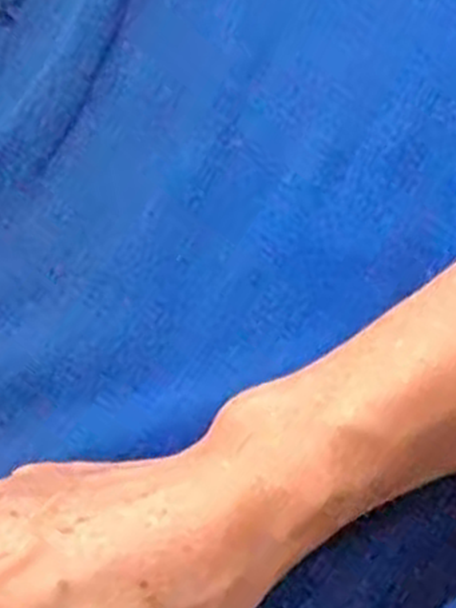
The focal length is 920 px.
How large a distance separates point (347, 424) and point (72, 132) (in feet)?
0.598

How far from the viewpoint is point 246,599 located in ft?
0.902

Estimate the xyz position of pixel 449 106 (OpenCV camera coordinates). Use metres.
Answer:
(0.091, -0.081, 0.380)

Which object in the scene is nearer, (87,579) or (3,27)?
(87,579)

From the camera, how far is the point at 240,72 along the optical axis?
1.286ft

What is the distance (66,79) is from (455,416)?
216mm

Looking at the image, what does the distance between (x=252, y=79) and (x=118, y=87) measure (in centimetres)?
5.5

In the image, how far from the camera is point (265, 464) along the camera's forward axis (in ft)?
0.928

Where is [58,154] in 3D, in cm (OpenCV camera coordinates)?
(-6.8, -6.0, 38.9)

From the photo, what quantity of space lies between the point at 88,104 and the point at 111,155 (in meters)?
0.023

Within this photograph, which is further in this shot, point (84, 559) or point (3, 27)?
point (3, 27)

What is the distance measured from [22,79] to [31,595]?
225 millimetres

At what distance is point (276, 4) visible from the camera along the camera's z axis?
40.1 centimetres

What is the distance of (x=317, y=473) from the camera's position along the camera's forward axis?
278 millimetres

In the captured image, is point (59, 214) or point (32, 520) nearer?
point (32, 520)

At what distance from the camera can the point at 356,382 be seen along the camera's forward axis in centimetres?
29.0

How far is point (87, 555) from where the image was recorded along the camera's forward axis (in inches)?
10.26

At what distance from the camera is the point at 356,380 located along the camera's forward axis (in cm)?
29.1

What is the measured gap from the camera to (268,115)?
390 mm

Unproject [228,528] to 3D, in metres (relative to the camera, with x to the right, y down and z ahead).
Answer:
(0.000, 0.067, 0.273)
